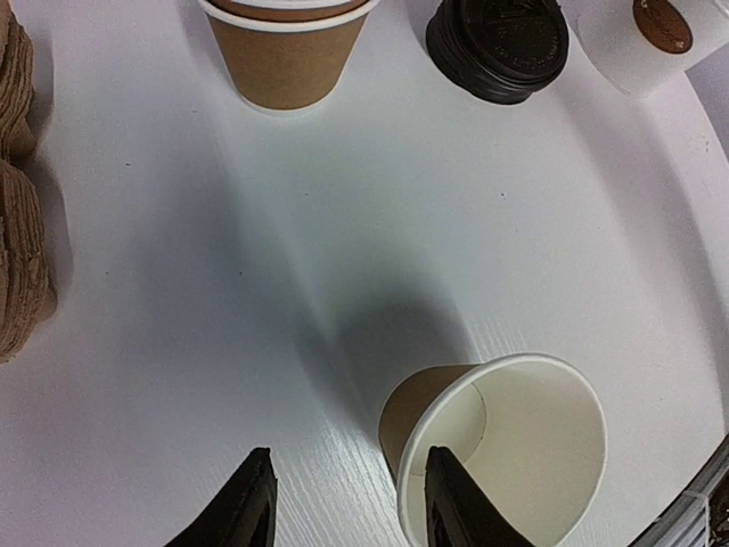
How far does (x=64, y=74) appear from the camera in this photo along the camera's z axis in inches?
7.77

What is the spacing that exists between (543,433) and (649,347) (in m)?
0.168

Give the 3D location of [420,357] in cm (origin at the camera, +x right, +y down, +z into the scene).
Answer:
(3.7, 4.9, 20.6)

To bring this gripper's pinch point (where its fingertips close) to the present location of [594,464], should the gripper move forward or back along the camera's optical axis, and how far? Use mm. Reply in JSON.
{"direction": "forward", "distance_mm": 27}

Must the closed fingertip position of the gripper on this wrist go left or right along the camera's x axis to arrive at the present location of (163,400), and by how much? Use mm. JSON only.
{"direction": "left", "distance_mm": 101}

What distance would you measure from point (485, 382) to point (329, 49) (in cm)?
18.6

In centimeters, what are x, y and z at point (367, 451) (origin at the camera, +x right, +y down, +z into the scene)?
(0.7, 10.0, 19.4)

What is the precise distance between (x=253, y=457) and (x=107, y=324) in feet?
0.484

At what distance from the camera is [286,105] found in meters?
0.203

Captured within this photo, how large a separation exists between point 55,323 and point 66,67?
17.9 centimetres

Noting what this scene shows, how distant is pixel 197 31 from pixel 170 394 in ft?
0.759

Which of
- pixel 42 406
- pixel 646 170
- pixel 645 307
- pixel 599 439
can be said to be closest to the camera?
pixel 599 439

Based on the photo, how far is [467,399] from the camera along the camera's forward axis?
0.206 meters

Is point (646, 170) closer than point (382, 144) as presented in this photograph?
No

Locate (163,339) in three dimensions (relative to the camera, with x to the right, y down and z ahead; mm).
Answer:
(-101, 38, 186)

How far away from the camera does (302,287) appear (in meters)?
0.202

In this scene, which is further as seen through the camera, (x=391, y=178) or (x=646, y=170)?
(x=646, y=170)

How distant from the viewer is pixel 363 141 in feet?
0.725

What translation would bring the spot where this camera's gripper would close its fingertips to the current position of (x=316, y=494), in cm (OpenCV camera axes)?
(-2.0, 7.1, 9.3)

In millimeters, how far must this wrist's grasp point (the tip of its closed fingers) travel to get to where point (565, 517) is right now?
101

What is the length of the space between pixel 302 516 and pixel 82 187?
229 mm

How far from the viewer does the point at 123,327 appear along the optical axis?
183 millimetres

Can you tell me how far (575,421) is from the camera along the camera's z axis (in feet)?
0.427

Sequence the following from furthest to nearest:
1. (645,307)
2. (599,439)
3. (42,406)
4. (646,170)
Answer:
(646,170)
(645,307)
(42,406)
(599,439)

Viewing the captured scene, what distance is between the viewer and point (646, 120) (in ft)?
0.898

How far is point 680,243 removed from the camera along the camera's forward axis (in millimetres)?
258

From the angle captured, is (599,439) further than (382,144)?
No
